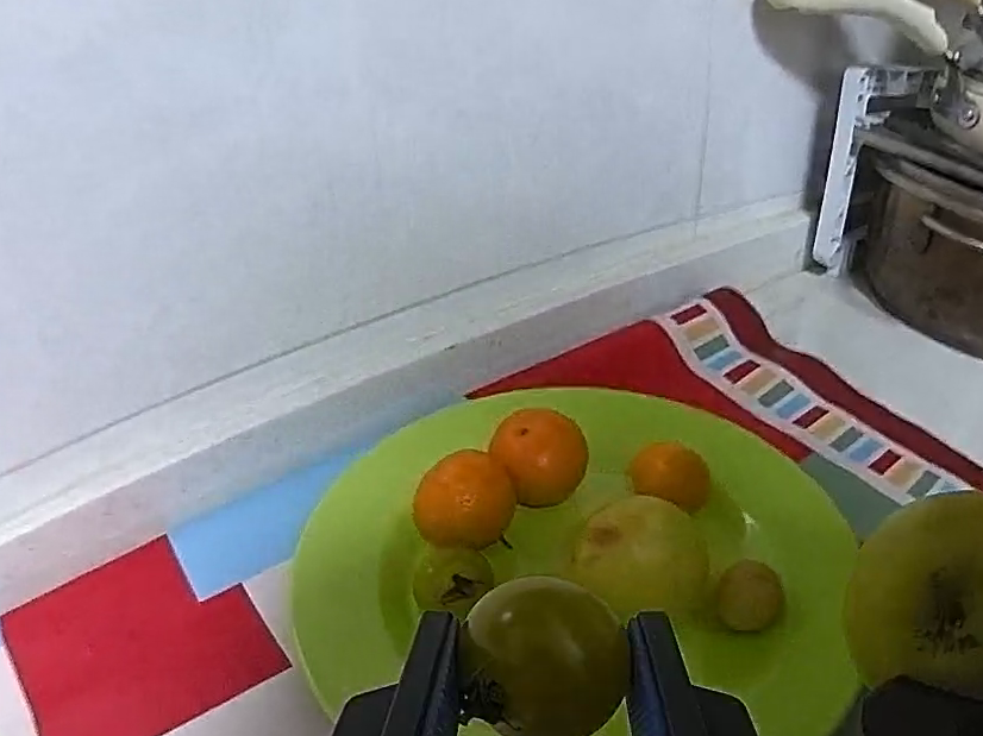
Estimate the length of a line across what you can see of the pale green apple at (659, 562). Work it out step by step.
Actual size ≈ 4.9 cm
Opposite edges: (575, 540), (709, 575)
Size in pixels = √((709 − 575)² + (575 − 540)²) = 138 px
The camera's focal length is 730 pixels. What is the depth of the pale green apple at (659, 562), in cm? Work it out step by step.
Distance = focal length × actual size / size in pixels = 730 × 4.9 / 138 = 25.9 cm
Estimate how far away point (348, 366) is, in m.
0.326
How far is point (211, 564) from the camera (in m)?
0.274
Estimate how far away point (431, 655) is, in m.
0.103
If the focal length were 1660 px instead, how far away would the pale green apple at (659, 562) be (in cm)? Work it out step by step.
Distance = focal length × actual size / size in pixels = 1660 × 4.9 / 138 = 58.9 cm
